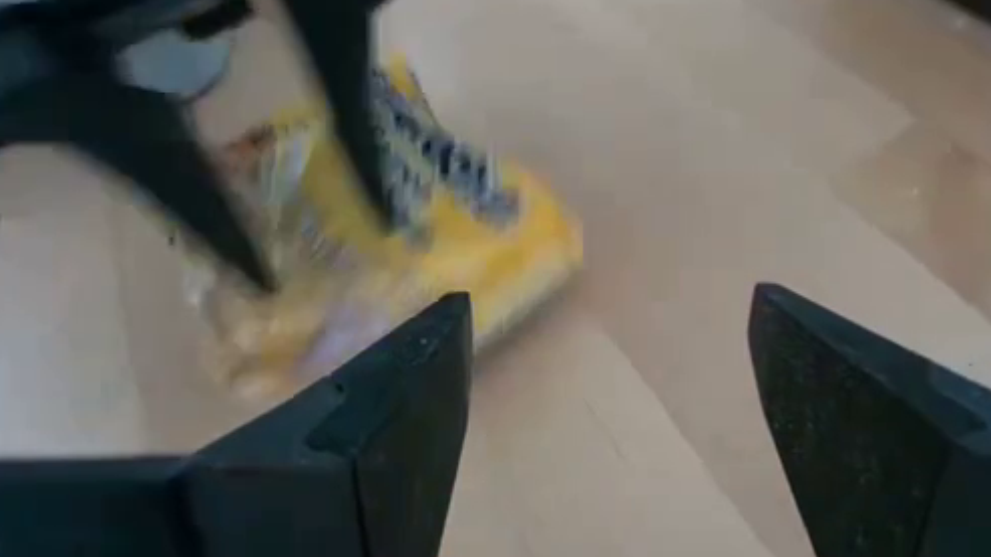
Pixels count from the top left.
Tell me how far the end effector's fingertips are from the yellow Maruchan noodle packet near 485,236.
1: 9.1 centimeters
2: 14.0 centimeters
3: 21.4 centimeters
1
